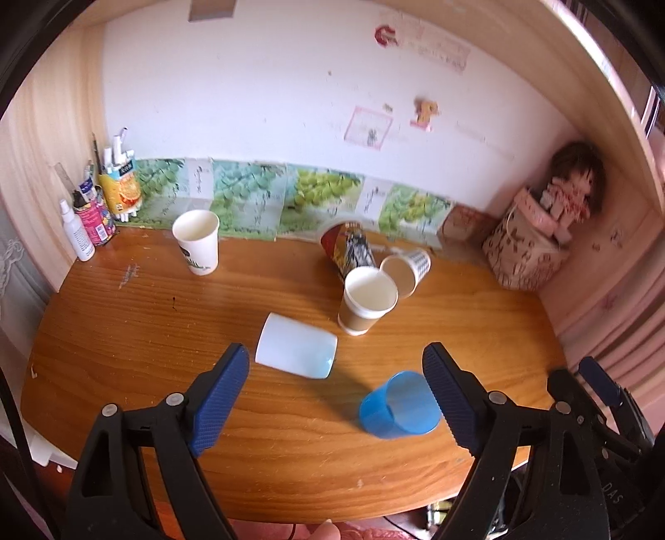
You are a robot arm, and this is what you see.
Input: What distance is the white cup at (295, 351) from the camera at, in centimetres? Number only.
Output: 28
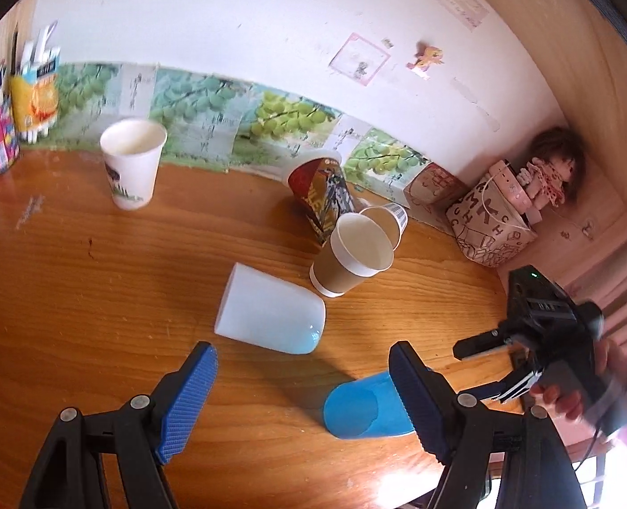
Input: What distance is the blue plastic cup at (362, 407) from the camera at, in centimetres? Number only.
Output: 20
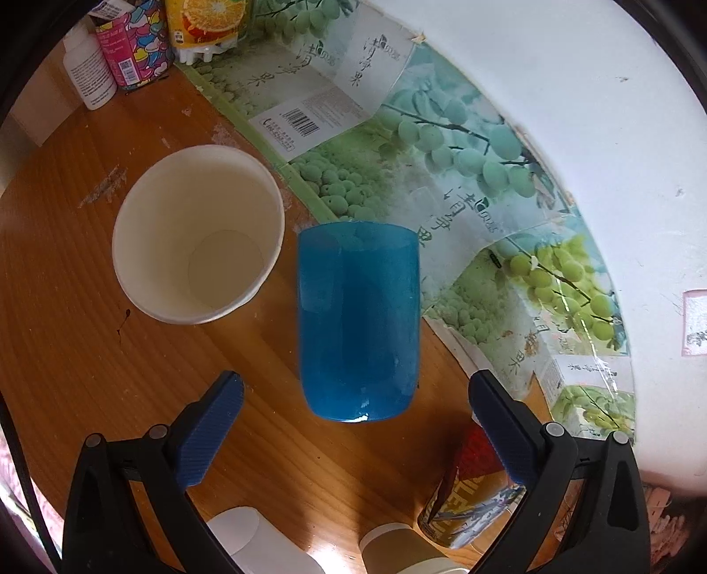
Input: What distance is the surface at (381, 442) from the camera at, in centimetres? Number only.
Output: 18
